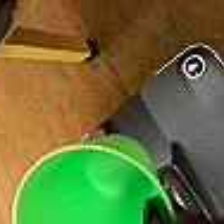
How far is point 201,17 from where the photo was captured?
0.718 m

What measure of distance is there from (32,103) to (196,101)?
1.186 m

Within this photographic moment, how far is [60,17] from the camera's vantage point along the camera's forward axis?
3.696 ft

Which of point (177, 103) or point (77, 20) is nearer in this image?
point (177, 103)

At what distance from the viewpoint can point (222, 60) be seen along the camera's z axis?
45.8 cm

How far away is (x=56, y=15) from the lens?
1146 mm

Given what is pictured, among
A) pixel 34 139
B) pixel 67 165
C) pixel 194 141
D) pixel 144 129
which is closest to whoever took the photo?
pixel 67 165

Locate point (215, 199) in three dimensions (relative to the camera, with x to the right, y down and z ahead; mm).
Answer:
(236, 199, 474)

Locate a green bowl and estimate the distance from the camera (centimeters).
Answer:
[89,184], 17.6 centimeters

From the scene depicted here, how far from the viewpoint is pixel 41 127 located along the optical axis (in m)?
1.432

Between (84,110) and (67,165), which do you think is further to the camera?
(84,110)

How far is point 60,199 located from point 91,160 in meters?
0.035

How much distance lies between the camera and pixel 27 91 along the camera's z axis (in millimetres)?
1453

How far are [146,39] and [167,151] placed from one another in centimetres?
48.3

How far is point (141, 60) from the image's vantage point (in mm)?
885

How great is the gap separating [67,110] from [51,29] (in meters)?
0.448

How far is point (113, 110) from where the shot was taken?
1.024m

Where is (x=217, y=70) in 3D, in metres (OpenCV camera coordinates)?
(0.237, -0.093, 0.464)
